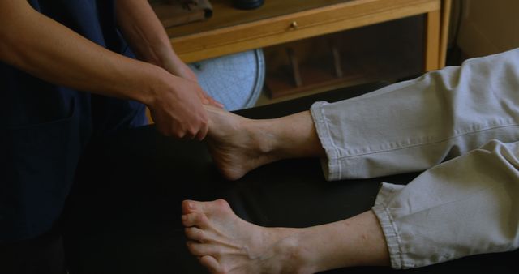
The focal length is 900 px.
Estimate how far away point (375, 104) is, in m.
1.808
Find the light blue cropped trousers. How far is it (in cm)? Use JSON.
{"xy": [440, 147], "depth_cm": 176.3}
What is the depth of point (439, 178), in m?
1.668
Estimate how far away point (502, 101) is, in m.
1.746
